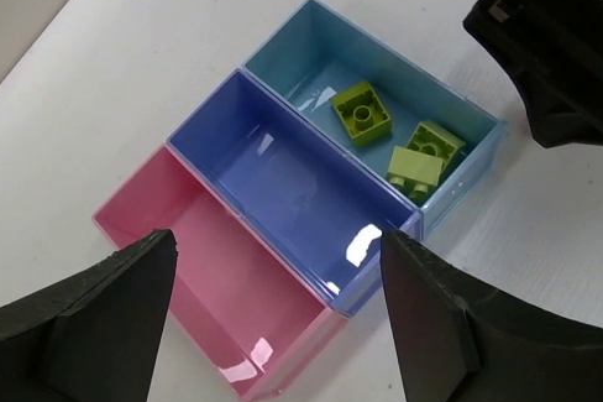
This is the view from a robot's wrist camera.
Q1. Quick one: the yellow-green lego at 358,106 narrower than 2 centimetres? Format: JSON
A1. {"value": false}

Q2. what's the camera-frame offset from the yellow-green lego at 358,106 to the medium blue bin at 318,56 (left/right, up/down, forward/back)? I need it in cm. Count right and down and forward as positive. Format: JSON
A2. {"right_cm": -2.9, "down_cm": -4.6, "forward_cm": 3.0}

